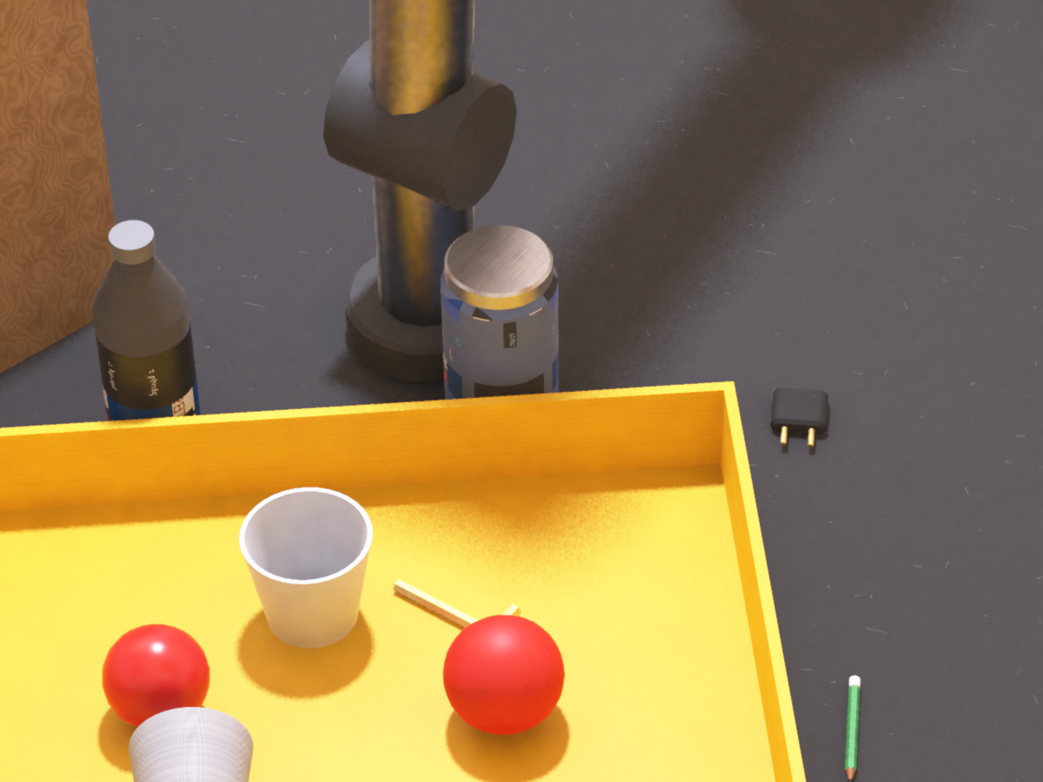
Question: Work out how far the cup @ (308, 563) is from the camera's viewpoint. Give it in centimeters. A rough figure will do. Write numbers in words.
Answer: two hundred twenty-three centimetres

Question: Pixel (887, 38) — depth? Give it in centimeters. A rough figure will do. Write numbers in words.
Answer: two hundred sixty-seven centimetres

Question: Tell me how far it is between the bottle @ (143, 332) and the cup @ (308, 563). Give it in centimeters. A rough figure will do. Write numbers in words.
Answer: nineteen centimetres

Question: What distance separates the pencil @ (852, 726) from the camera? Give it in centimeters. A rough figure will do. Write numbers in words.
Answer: two hundred fourteen centimetres

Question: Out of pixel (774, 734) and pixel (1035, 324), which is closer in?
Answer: pixel (774, 734)

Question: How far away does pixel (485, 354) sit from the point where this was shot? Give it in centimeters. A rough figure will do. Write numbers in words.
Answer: two hundred twenty-seven centimetres

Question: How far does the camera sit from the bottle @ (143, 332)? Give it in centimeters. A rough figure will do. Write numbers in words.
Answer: two hundred twenty-two centimetres

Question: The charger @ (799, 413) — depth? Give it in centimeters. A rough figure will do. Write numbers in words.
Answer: two hundred thirty-four centimetres

